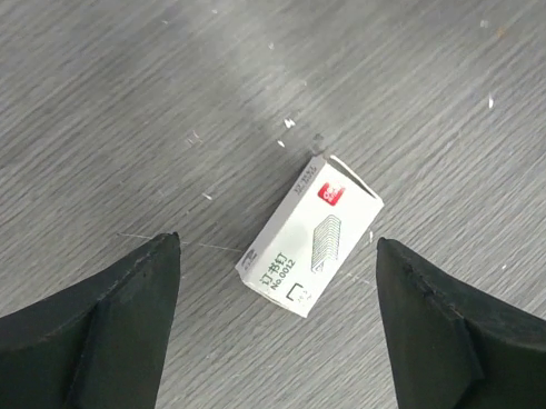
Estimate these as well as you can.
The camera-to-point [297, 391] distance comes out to 213 mm.
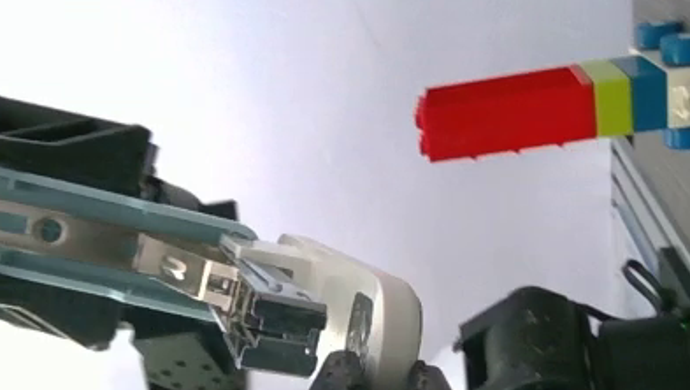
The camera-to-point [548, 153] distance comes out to 736 mm.
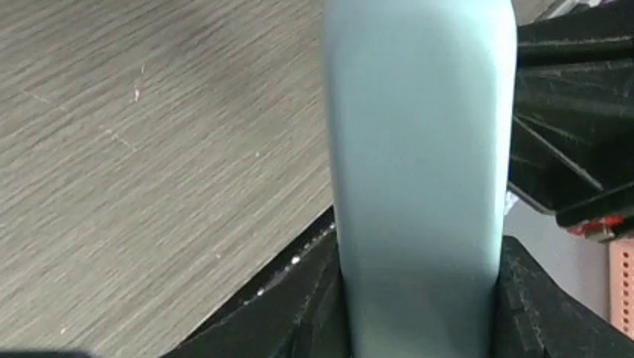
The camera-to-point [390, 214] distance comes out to 107 mm.
